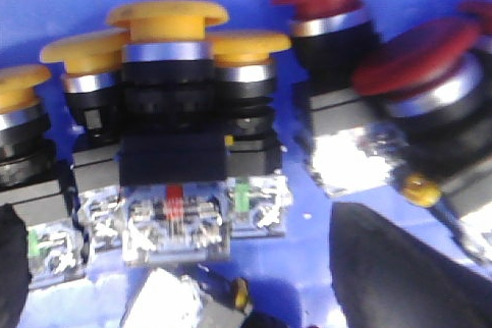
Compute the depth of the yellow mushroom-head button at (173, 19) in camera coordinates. 14.7 centimeters
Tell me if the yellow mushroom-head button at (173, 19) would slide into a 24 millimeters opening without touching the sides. yes
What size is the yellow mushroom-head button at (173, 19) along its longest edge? 3.7 centimeters
